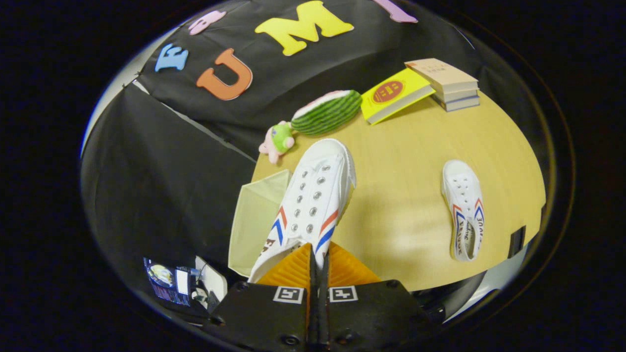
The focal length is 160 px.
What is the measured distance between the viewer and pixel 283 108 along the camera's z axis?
0.81 m

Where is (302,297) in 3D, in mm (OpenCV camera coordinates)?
(-6, 70, 60)

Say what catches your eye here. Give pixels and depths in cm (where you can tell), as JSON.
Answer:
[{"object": "white shoe", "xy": [314, 196]}, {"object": "wooden table", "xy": [408, 162], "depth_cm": 36.6}, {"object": "pale storage box", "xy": [257, 216], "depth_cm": 45.8}]

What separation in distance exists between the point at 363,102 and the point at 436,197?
45.8 cm

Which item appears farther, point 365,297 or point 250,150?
point 250,150

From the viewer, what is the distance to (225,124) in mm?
923

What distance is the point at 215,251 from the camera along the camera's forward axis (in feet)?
2.88

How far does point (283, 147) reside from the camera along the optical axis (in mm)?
668

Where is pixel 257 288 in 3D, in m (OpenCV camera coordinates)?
(-0.032, 0.070, 0.065)

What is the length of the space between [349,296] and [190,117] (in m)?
1.31

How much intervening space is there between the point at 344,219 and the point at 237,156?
99.1 cm

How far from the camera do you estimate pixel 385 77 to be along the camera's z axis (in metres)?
0.58

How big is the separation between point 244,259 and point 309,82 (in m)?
0.85

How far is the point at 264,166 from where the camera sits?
2.562 ft

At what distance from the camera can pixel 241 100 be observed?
0.77m

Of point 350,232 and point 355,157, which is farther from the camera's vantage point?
point 355,157

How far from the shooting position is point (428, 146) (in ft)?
1.14

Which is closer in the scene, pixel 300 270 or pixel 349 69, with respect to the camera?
pixel 300 270
